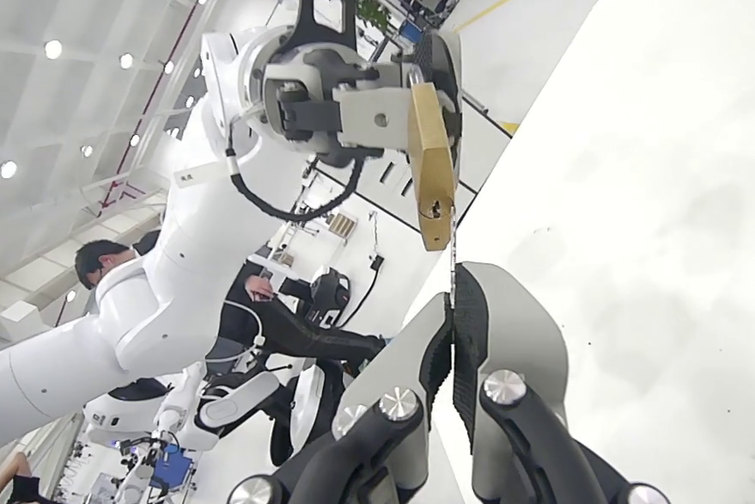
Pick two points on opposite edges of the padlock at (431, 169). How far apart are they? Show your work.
Actual size ≈ 5.7 cm
Edge pixels: (417, 84), (445, 247)
Size in the image = √((445 - 417)² + (247 - 84)²) = 165 px
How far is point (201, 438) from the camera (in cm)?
198.0
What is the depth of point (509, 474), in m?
0.082
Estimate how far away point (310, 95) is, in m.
0.177
